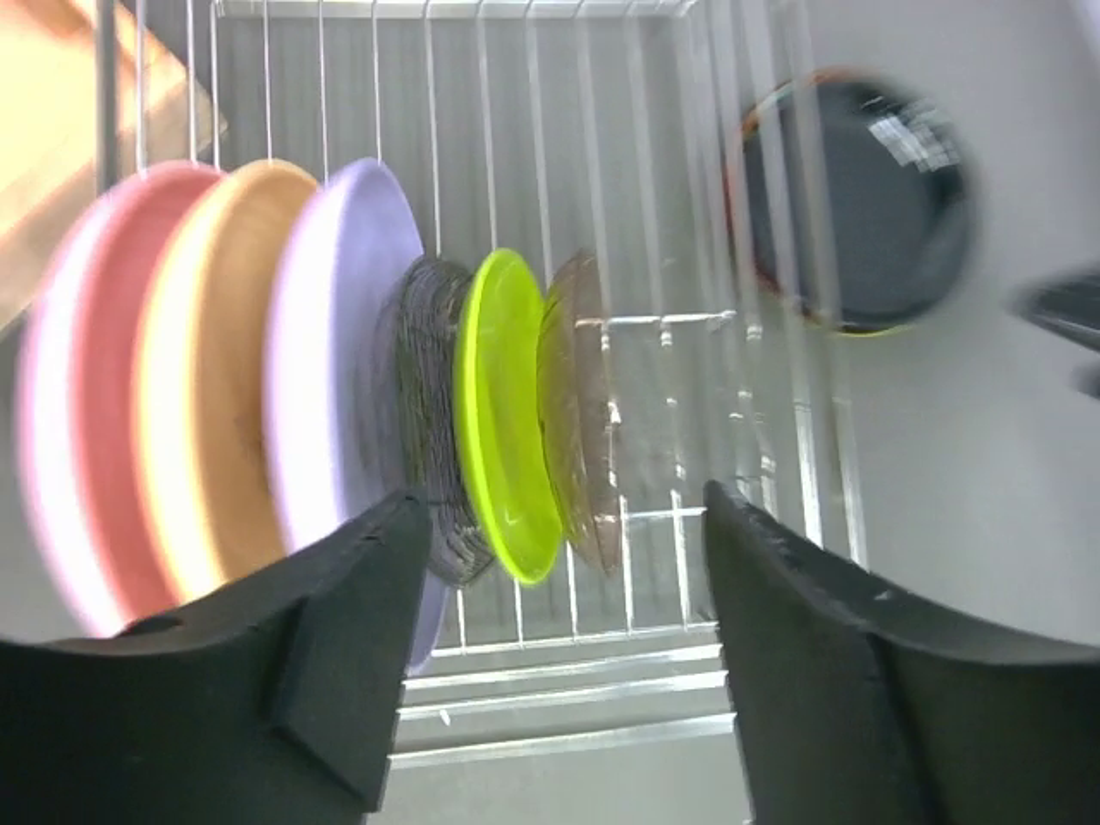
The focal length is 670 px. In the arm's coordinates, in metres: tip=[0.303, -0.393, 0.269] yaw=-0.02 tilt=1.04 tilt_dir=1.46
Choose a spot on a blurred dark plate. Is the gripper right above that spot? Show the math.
Blurred dark plate: pixel (432, 413)
Spot straight below the gripper: (519, 510)
Error right in the image ≈ -0.035 m
Error up in the image ≈ 0.033 m
Image right, in the arm's axes = (cos(yaw), sin(yaw)) = (cos(-0.02), sin(-0.02)) = (1.000, -0.020)
Image up, in the arm's axes = (-sin(yaw), cos(yaw)) = (0.020, 1.000)
Move = error right × image right + error up × image up = -0.035 × (1.000, -0.020) + 0.033 × (0.020, 1.000) = (-0.034, 0.034) m
Goal = tip + move = (0.303, -0.393) + (-0.034, 0.034) = (0.269, -0.359) m
Distance to move = √((-0.034)² + 0.034²) = 0.048 m
Lined up (within 0.02 m)? 0.048 ≥ 0.02, so no
